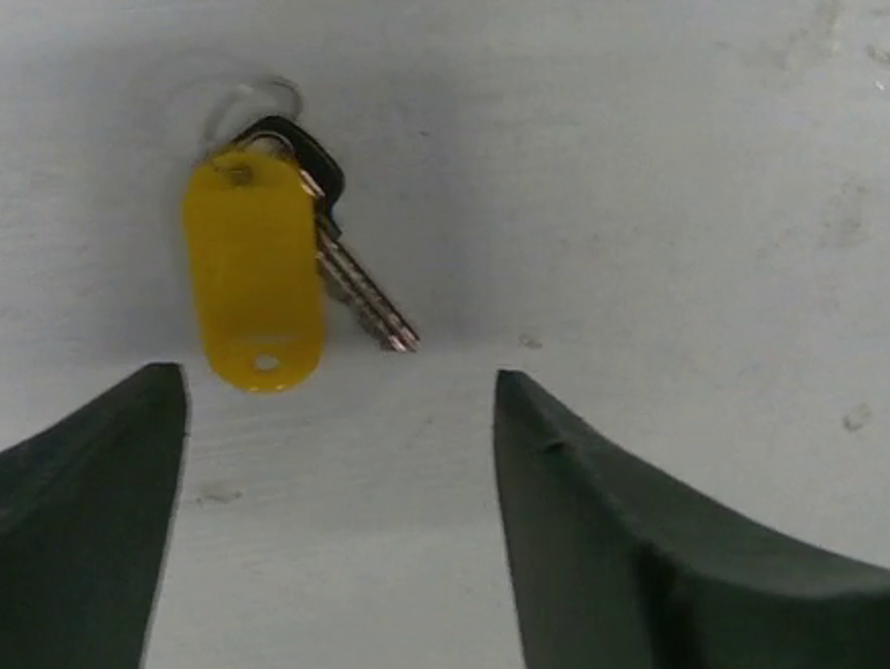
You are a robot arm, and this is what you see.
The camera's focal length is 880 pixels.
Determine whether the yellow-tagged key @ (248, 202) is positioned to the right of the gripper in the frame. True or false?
false
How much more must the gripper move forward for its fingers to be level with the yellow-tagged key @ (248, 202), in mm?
approximately 21 mm
